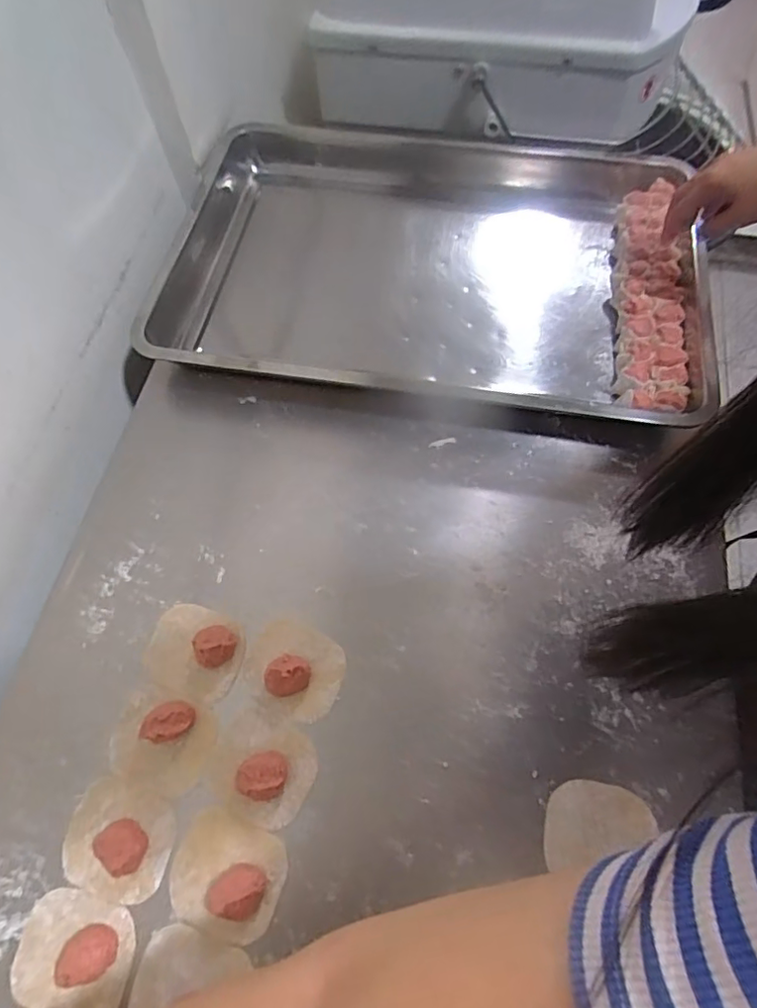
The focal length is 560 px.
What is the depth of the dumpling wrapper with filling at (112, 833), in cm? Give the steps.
Edge pixels: (143, 788), (100, 897)
True size ≈ 8.9 cm
Size in the image = √((143 − 100)² + (897 − 788)²) = 117 px
Distance = focal length × true size ÷ size in the image = 560 × 8.9 ÷ 117 = 42.6 cm
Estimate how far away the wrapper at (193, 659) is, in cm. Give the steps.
Edge pixels: (211, 609), (178, 698)
True size ≈ 8.2 cm
Size in the image = √((211 − 178)² + (698 − 609)²) = 95 px
Distance = focal length × true size ÷ size in the image = 560 × 8.2 ÷ 95 = 48.3 cm
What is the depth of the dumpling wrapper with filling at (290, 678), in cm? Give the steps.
Edge pixels: (296, 620), (296, 723)
True size ≈ 8.7 cm
Size in the image = 723 − 620 = 103 px
Distance = focal length × true size ÷ size in the image = 560 × 8.7 ÷ 103 = 47.3 cm
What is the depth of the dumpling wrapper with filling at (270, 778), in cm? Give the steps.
Edge pixels: (286, 723), (240, 817)
True size ≈ 8.4 cm
Size in the image = √((286 − 240)² + (817 − 723)²) = 105 px
Distance = focal length × true size ÷ size in the image = 560 × 8.4 ÷ 105 = 44.8 cm
